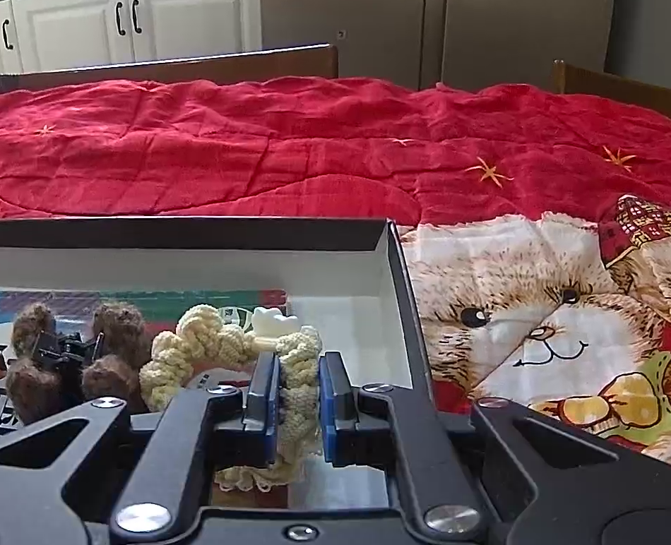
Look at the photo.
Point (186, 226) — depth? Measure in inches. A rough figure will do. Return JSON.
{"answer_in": 9}
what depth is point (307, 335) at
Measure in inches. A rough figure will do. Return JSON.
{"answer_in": 6}
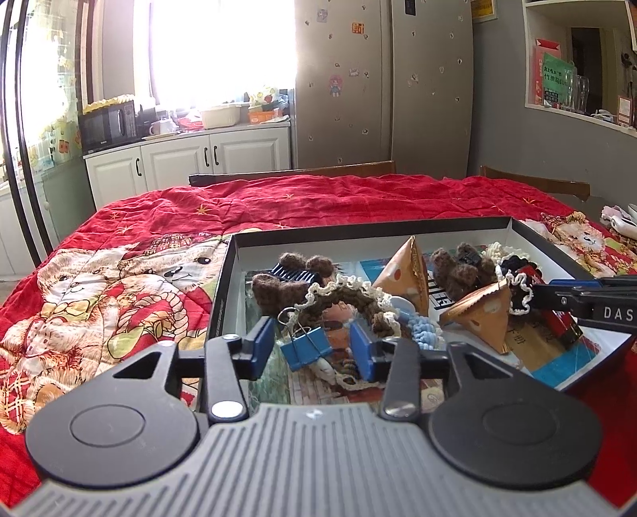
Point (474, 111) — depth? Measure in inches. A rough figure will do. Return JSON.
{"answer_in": 52}
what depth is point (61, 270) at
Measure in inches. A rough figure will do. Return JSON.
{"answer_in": 11}
